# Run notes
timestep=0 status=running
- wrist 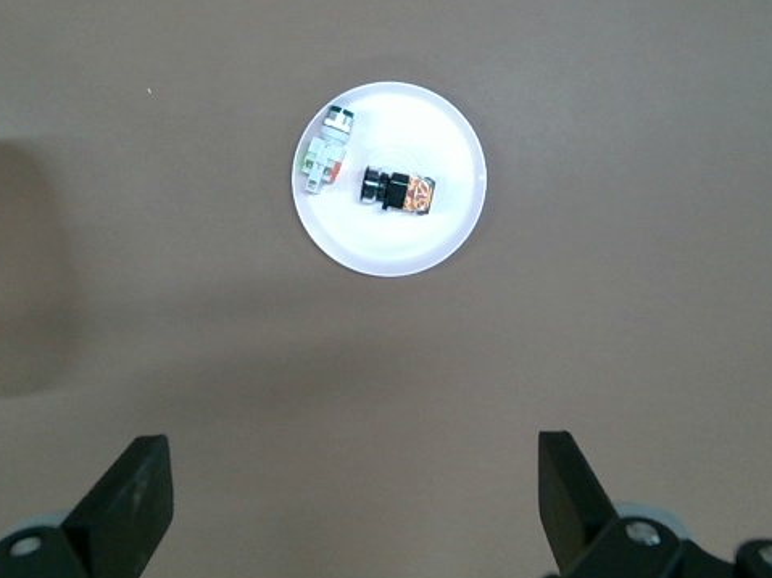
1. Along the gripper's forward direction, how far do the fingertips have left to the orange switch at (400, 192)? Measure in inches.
roughly 16.9 in
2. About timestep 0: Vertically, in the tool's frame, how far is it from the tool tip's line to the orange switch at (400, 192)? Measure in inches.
up: 1.4 in
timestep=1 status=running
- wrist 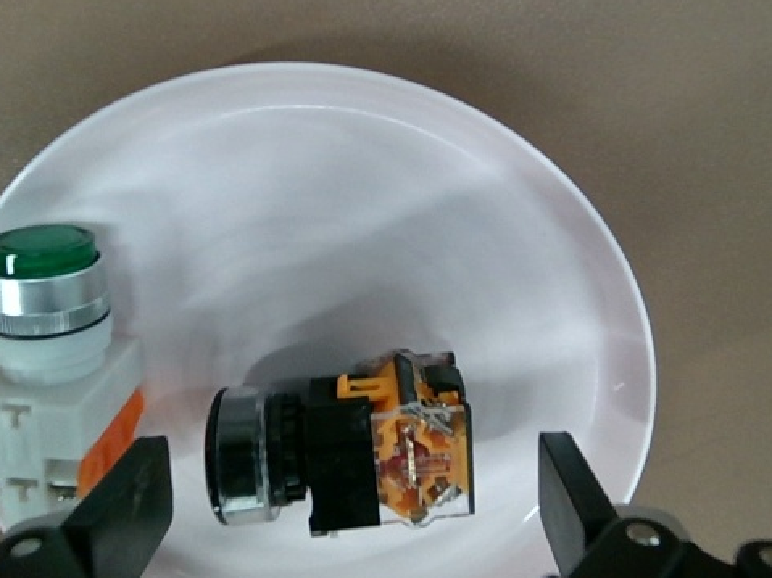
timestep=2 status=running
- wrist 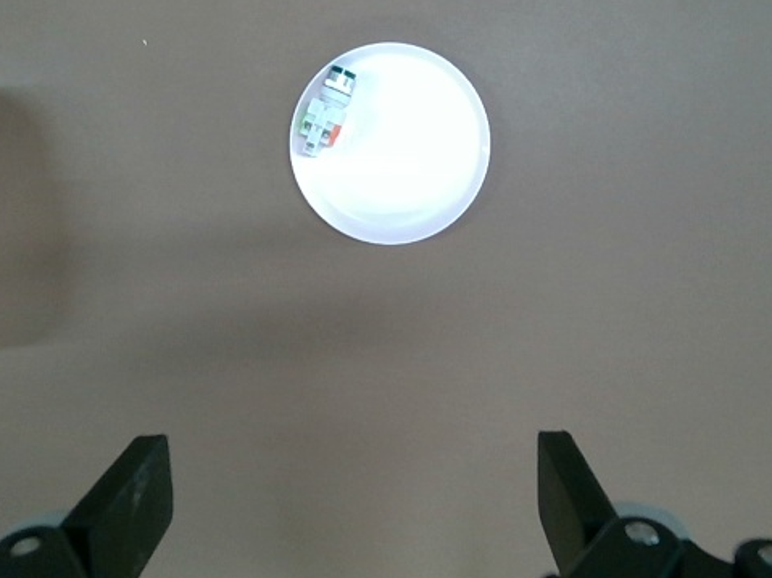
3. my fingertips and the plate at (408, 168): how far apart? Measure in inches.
roughly 17.4 in
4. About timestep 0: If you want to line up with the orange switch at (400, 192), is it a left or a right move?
right
